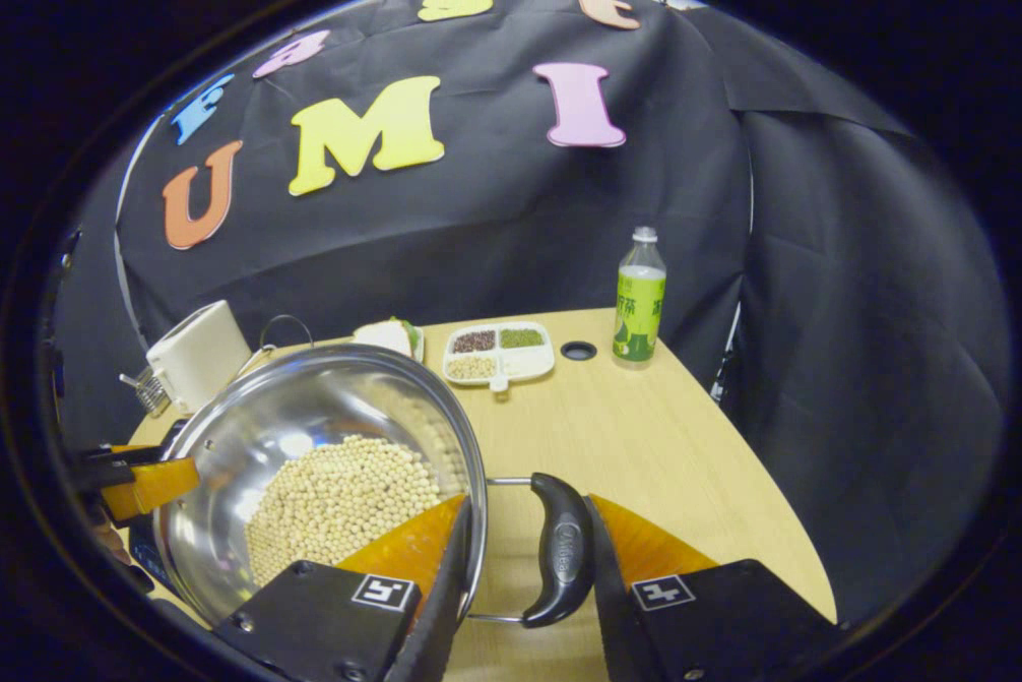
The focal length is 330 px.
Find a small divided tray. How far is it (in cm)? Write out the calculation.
Pixel: (491, 364)
Opposite edges: (443, 364), (553, 350)
Span in pixels = √((553 - 443)² + (364 - 350)²) = 111 px
Physical span ≈ 15.9 cm
Distance = focal length × physical span / span in pixels = 330 × 15.9 / 111 = 47.3 cm
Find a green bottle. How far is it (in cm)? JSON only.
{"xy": [639, 293], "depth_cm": 37.0}
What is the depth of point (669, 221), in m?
0.62
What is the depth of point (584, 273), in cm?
70.1
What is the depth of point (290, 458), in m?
0.21
